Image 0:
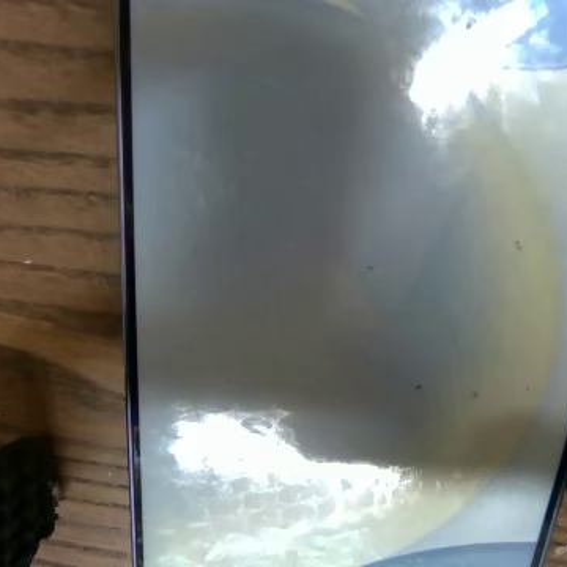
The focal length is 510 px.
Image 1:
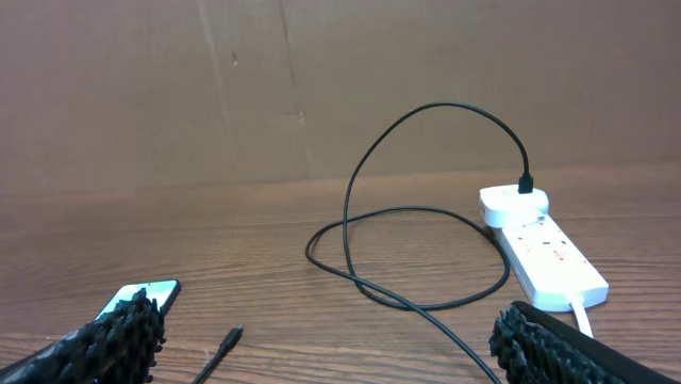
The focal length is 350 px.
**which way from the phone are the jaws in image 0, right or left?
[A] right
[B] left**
B

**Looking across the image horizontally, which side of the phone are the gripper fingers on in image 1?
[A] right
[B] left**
A

